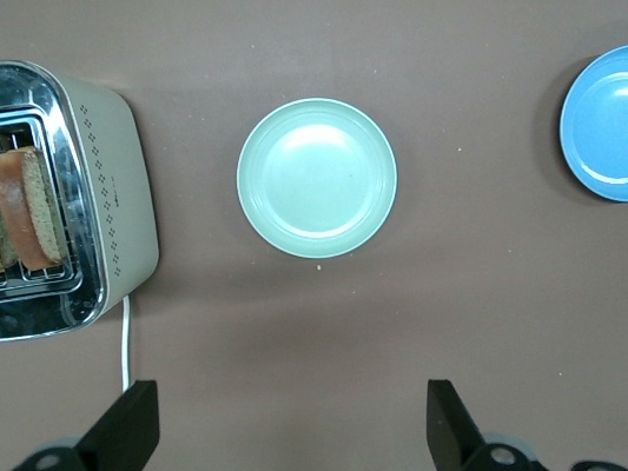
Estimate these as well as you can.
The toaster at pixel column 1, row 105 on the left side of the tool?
yes
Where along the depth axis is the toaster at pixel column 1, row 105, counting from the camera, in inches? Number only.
15.2
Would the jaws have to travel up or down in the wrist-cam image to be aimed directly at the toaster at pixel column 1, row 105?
up
